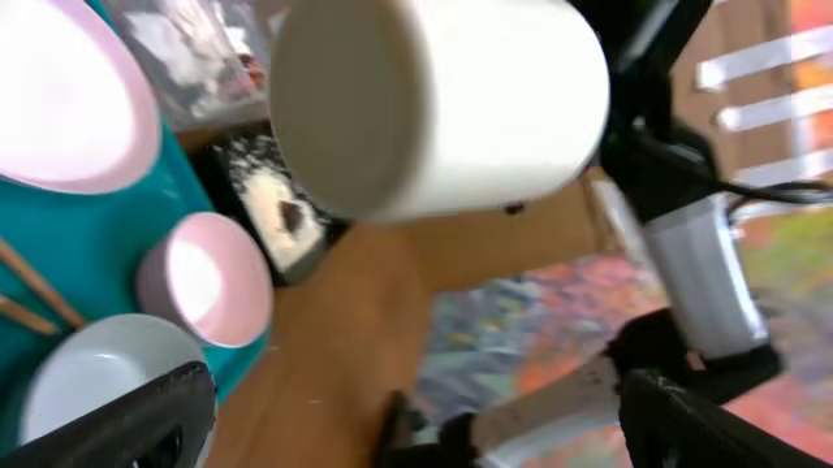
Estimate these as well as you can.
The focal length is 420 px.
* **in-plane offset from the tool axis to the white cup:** right 1 centimeter, then up 6 centimeters
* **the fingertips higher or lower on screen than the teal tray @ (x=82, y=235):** lower
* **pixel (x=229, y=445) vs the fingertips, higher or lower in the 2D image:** lower
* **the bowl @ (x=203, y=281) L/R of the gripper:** left
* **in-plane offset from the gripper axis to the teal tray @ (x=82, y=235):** left 25 centimeters, then down 6 centimeters
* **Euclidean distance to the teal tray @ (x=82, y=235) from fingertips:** 33 centimeters
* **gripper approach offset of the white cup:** 2 centimeters
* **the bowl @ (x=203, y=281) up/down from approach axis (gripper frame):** down 14 centimeters
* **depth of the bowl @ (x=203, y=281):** 40 centimeters
